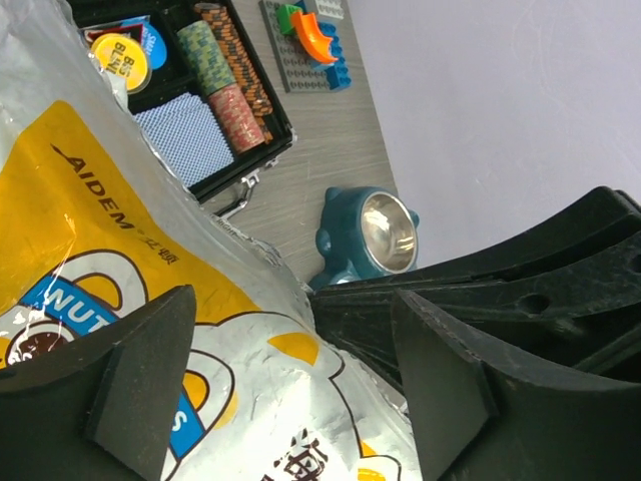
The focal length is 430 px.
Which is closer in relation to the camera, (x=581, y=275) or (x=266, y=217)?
(x=581, y=275)

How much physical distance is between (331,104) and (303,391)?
55.4 cm

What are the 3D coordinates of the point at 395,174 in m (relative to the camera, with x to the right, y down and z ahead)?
(0.139, -0.123, 0.822)

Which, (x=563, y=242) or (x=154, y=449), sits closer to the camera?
(x=154, y=449)

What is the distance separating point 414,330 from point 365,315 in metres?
0.046

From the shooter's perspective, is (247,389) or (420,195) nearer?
(247,389)

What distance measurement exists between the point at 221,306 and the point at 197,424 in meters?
0.056

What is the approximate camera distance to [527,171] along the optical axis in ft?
2.288

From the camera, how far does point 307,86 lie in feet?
2.055

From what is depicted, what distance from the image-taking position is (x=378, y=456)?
0.704 feet

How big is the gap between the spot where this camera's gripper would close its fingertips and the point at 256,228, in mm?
372

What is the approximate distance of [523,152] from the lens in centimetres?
69.3

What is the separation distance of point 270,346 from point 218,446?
5.3cm

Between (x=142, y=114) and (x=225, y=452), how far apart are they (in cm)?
31.3

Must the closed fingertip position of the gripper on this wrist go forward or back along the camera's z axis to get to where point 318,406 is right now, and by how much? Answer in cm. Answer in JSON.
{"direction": "forward", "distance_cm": 5.4}

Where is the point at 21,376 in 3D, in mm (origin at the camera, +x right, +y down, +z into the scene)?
(-50, 23, 69)

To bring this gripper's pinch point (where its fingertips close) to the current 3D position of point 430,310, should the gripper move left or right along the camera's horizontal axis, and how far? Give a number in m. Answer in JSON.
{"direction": "right", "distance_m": 0.040}

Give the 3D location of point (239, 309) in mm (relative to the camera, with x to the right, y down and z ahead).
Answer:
(-34, 29, 181)

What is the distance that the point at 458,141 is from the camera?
74.5cm

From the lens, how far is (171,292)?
0.434 feet

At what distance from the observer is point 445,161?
0.765 meters

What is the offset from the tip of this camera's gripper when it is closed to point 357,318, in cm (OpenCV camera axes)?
(2.4, 1.1, 1.6)

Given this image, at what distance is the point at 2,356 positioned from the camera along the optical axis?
6.27 inches

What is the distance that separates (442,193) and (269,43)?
0.392m

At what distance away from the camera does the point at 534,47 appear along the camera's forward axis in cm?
65.3

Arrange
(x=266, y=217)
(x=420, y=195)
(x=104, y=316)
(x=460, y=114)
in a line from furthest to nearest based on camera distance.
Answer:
(x=420, y=195) → (x=460, y=114) → (x=266, y=217) → (x=104, y=316)

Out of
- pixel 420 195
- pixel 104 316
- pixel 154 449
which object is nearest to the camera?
pixel 154 449
